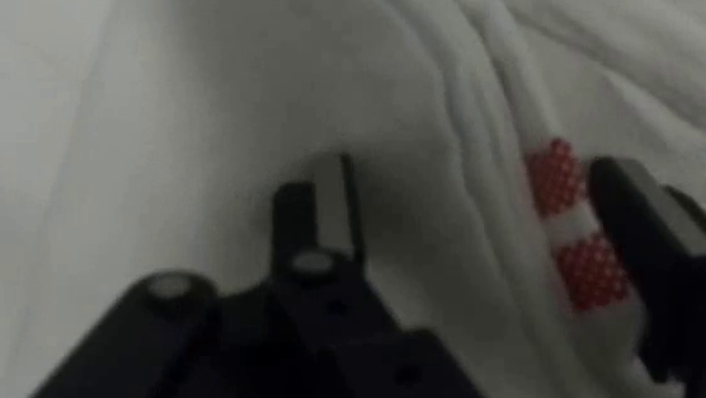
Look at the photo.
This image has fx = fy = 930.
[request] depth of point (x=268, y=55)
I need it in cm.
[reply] Depth: 17.3cm.
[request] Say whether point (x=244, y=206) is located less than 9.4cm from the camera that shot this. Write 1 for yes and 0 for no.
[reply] 0
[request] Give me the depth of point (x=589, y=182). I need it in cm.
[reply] Estimated at 17.5cm.
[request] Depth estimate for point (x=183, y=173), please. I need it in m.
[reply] It's roughly 0.184m from the lens.
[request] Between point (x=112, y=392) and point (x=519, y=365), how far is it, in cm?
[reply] ~10.3cm
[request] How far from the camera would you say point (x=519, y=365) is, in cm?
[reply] I'd say 18.5cm.
